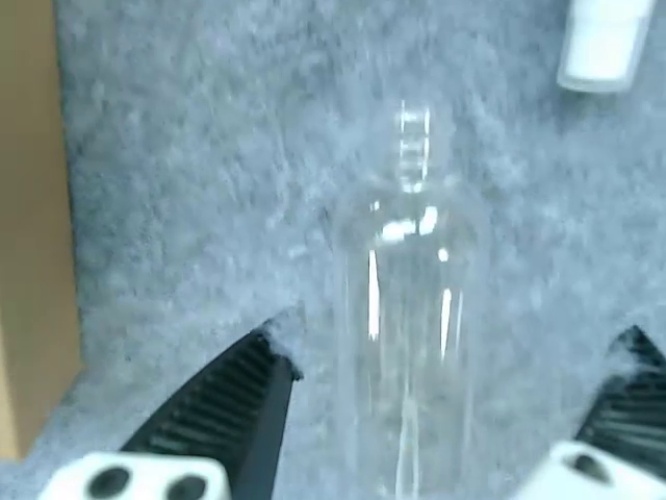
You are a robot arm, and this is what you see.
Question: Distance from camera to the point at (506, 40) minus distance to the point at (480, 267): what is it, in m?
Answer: -0.030m.

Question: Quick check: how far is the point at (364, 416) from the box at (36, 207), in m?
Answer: 0.132m.

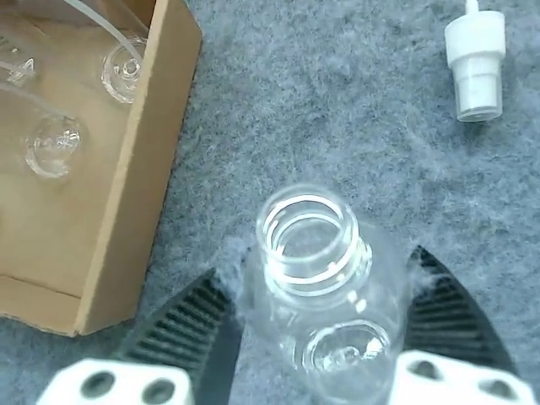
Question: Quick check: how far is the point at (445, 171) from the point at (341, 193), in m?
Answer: 0.046m.

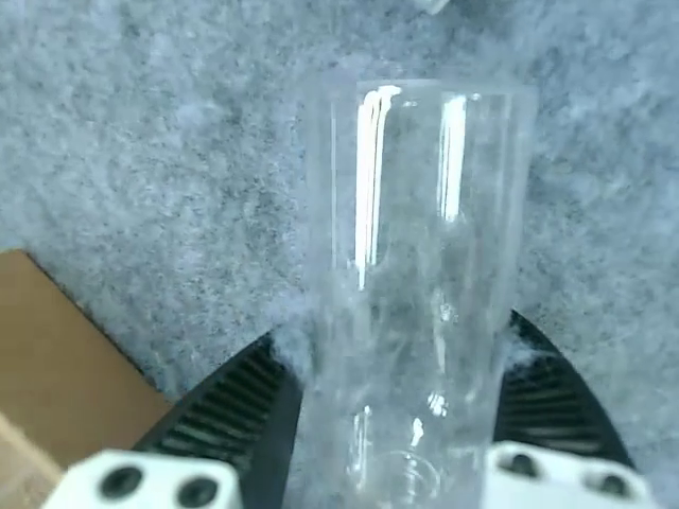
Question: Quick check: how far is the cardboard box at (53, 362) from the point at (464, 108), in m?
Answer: 0.123m.

